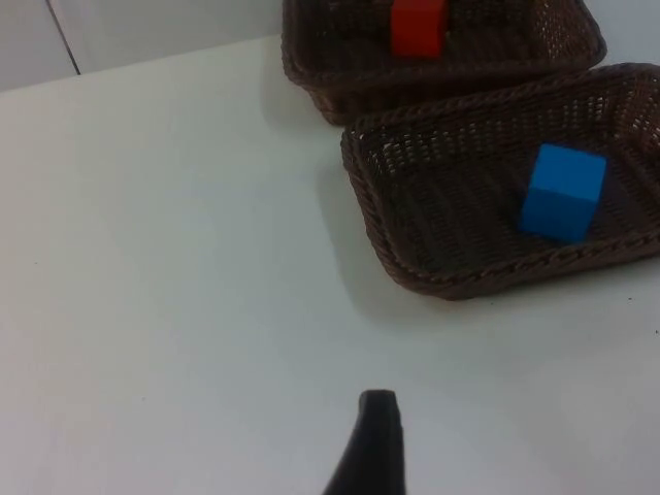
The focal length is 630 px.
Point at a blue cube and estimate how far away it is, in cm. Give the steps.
Position in the image: (562, 200)
Endpoints: (552, 237), (575, 150)
Apparent size = sqrt((575 - 552)^2 + (237 - 150)^2) = 90 px
Actual size ≈ 6.8 cm
Distance from the camera = focal length * actual size / apparent size = 630 * 6.8 / 90 = 47.6 cm
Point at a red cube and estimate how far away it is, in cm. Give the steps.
Position in the image: (418, 21)
Endpoints: (391, 28), (447, 28)
Apparent size = 447 - 391 = 56 px
Actual size ≈ 5.7 cm
Distance from the camera = focal length * actual size / apparent size = 630 * 5.7 / 56 = 64.1 cm
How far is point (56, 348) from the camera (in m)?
0.479
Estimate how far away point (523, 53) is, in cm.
66.1
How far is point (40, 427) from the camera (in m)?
0.437
